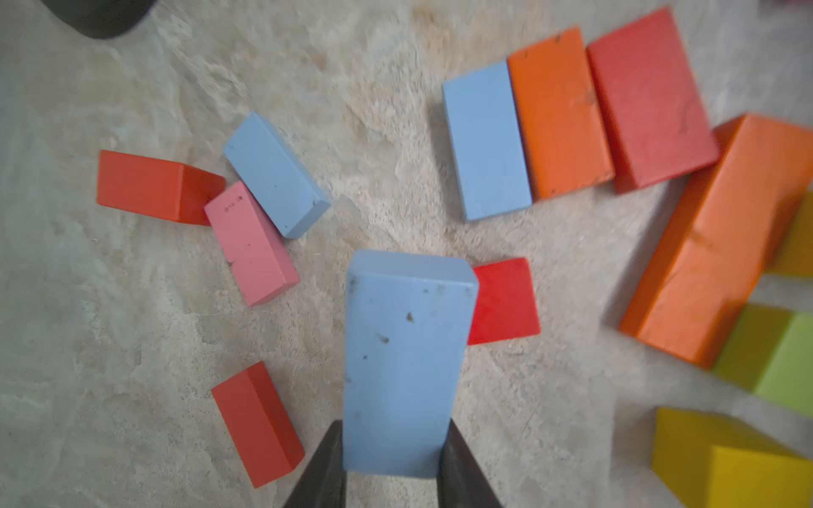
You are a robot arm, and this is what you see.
Q1. If a cover slid in from the right edge of the image, would the loose blue brick at (275, 174) be hidden before or after the held blue brick at (402, 360)?
A1. After.

Q2. Measuring how far the orange brick at (562, 117) is from the held blue brick at (402, 360), with the tape's end hooked on the orange brick at (562, 117), which way does the tape run across the photo: right or left?
A2. Left.

Q3. Suppose a depth sensor's output is colored so far things are bright and near things are dark. Which of the orange brick at (562, 117) or the held blue brick at (402, 360) shows up darker?
A3. The held blue brick.

Q4. For someone opposite the camera, to bring the orange brick at (562, 117) closer to the pink block at (250, 244), should I say move it to your left or right?
A4. Right.

Q5. Moving straight from the camera at a steady speed, which of the held blue brick at (402, 360) or the pink block at (250, 244) would be reached later?
A5. The pink block.

Q6. Which way in the image would the loose blue brick at (275, 174) need to slide to cover the red cube at (504, 301), left or right?
A6. Right.

